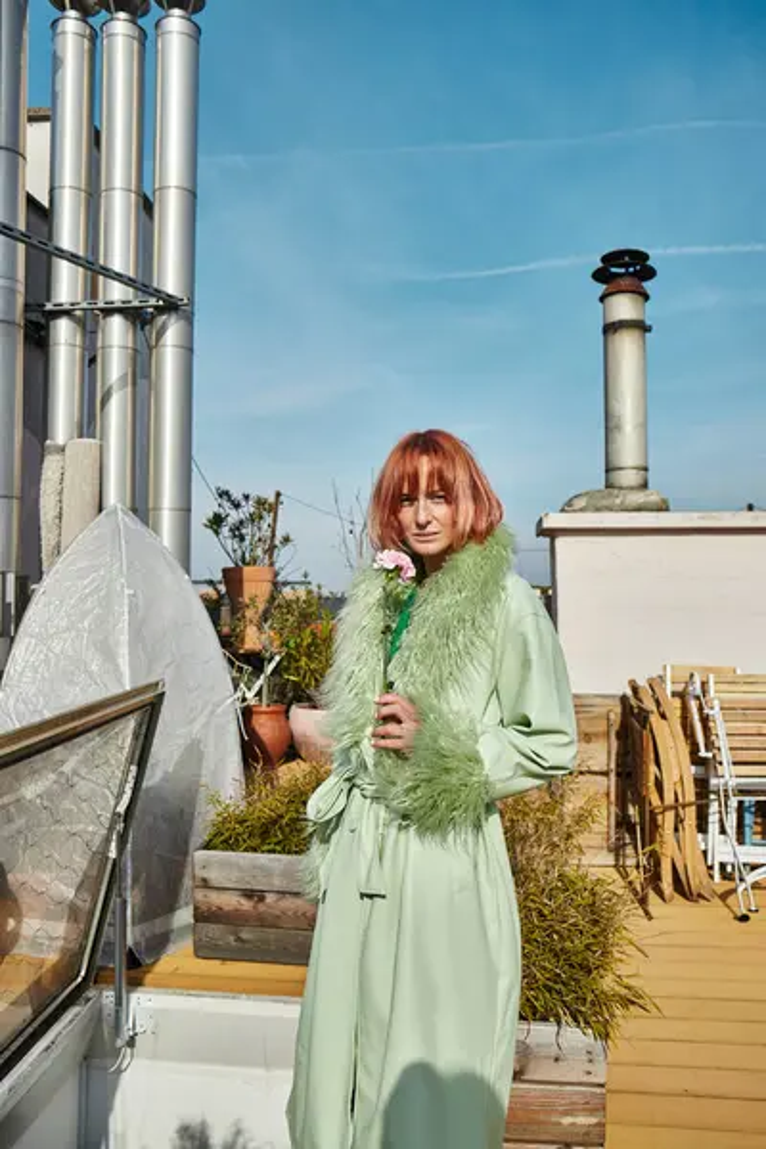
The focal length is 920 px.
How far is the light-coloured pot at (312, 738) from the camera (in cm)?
490.6
